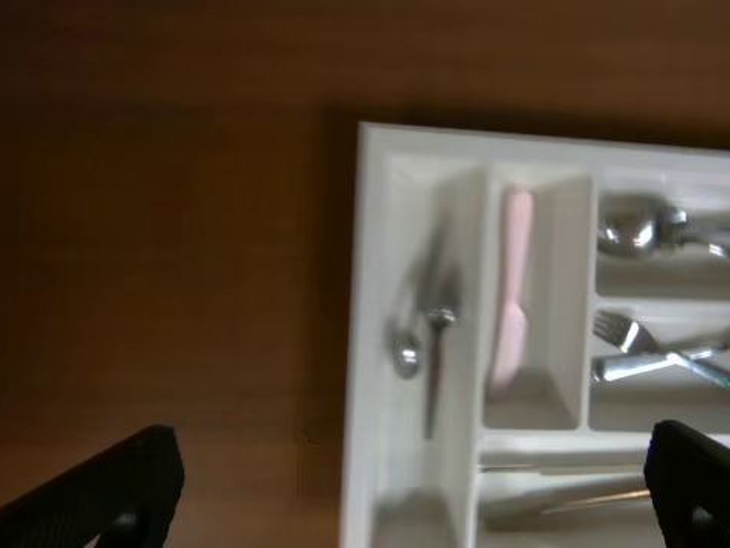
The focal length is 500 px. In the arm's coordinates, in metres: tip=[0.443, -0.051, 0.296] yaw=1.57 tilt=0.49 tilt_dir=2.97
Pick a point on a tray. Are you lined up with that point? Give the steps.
Tray: pixel (438, 174)
Where the gripper would land: (383, 325)
Error right in the picture ≈ 0.041 m
Error up in the picture ≈ 0.116 m
Picture right, in the arm's axes = (cos(yaw), sin(yaw)) = (cos(1.57), sin(1.57)) = (0.001, 1.000)
Picture up, in the arm's axes = (-sin(yaw), cos(yaw)) = (-1.000, 0.001)
Move = error right * picture right + error up * picture up = 0.041 * (0.001, 1.000) + 0.116 * (-1.000, 0.001) = (-0.116, 0.041) m
New position = tip + move = (0.443, -0.051) + (-0.116, 0.041) = (0.327, -0.010) m
Distance to move = sqrt((-0.116)^2 + 0.041^2) = 0.123 m
Lined up (within 0.02 m)? 0.123 >= 0.02, so no
